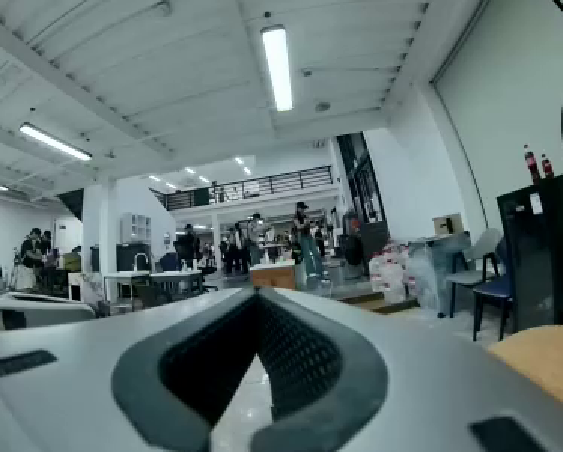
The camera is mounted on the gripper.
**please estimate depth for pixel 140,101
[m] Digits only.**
2.13

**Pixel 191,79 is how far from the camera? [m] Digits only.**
1.98

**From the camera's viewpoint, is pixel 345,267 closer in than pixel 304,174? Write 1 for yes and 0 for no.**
1

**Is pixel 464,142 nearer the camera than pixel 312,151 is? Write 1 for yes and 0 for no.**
1

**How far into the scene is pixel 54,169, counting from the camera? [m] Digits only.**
3.19

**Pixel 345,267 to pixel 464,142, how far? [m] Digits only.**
2.52

